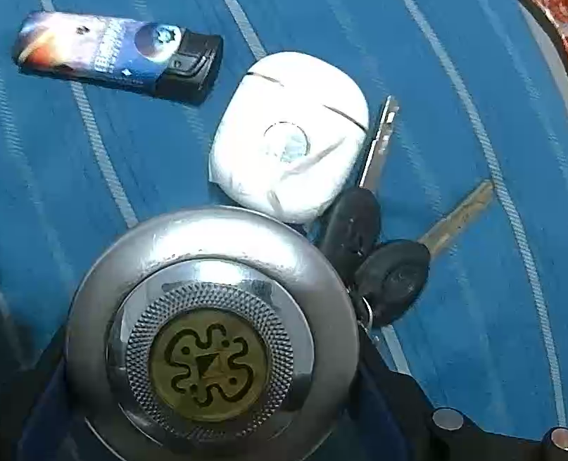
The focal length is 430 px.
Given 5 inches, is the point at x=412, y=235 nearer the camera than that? No.
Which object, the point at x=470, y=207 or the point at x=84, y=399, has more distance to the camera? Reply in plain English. Of the point at x=470, y=207 and the point at x=84, y=399, the camera is farther from the point at x=470, y=207.
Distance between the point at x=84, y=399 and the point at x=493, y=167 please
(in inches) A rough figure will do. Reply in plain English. The distance of the point at x=84, y=399 from the point at x=493, y=167 is about 6 inches.
